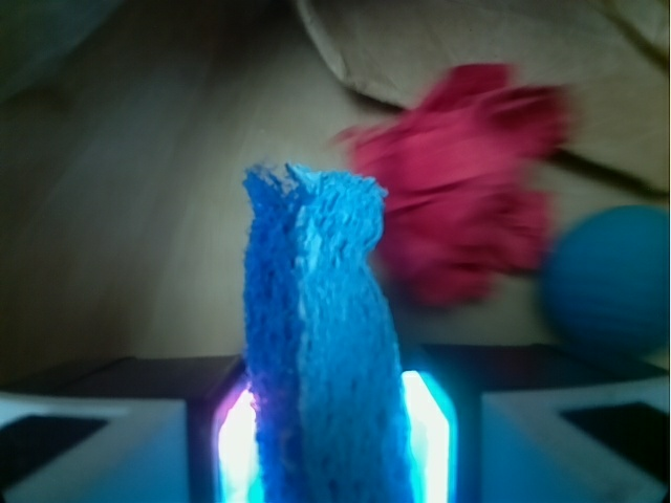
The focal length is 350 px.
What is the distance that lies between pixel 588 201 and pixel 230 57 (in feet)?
0.42

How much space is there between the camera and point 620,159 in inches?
3.93

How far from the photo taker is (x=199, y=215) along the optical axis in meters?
0.12

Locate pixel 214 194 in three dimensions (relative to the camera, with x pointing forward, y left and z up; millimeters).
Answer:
(120, 36, 22)

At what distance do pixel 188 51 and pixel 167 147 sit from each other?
0.112 ft

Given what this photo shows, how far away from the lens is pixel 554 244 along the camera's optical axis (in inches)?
3.74

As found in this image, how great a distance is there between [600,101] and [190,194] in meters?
0.14

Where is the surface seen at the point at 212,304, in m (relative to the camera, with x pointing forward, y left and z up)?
(0.116, 0.036, -0.016)

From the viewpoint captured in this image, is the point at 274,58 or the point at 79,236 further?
the point at 274,58

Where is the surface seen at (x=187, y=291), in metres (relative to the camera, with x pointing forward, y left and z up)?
(0.116, 0.044, -0.012)

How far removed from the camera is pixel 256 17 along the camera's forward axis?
0.12 meters

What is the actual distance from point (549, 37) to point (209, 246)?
14.0 cm

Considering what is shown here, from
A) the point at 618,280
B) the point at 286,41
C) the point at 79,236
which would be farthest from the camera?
the point at 286,41

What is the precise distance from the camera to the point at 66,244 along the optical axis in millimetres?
98

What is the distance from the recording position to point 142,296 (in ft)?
0.37

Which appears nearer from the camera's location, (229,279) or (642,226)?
(642,226)

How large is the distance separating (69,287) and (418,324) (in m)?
0.11

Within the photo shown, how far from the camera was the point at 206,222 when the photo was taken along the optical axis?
4.68 inches

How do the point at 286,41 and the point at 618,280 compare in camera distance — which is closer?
the point at 618,280

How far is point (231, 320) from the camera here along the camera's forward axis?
0.12 metres

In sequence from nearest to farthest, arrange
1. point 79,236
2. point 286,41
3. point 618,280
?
point 618,280 → point 79,236 → point 286,41

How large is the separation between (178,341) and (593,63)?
17.1 centimetres

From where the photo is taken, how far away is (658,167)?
0.320 ft
